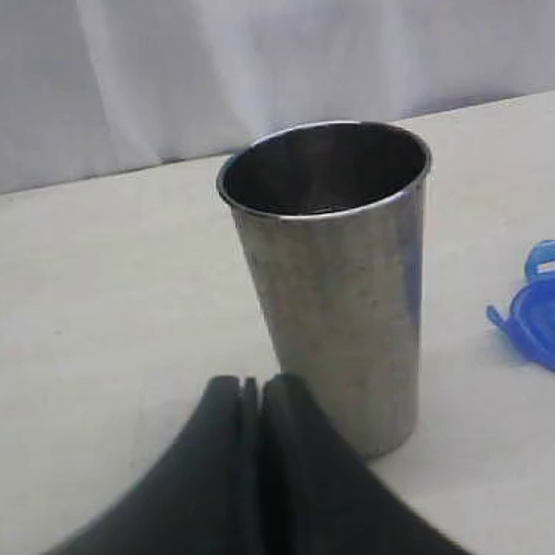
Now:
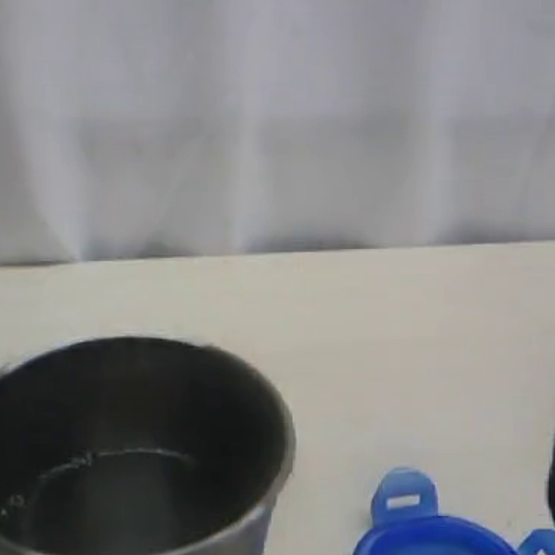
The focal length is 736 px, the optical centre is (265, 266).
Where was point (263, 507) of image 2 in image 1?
[414, 188]
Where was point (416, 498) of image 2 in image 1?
out of view
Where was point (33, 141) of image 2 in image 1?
[218, 47]
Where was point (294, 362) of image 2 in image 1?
[454, 189]
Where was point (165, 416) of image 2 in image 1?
[348, 179]
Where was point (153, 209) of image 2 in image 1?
[320, 90]
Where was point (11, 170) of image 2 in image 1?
[204, 74]
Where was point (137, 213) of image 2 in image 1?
[307, 96]
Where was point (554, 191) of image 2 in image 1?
out of view
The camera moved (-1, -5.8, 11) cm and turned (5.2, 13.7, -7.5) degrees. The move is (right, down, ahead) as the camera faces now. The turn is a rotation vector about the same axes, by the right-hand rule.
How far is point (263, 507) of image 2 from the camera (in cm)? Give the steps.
In image 1: (414, 188)
Lens distortion: small
With the camera's turn undone = (414, 188) rotated by (-5.2, -13.7, 7.5) degrees = (240, 264)
Shift in y = 264 − 507 = -243 px
Pixels from centre = 264 − 266 = -2 px
Depth = (focal length × move down − pixels from centre × move ahead) / shift = (736 × (-5.8) − (-2) × 11) / (-243) = (-4268.8 − (-22)) / (-243) = -4246.8 / (-243) = 17.5 cm
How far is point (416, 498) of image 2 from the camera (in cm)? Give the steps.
In image 1: out of view, so can't triangulate
Estimated depth ≈ 37.3 cm
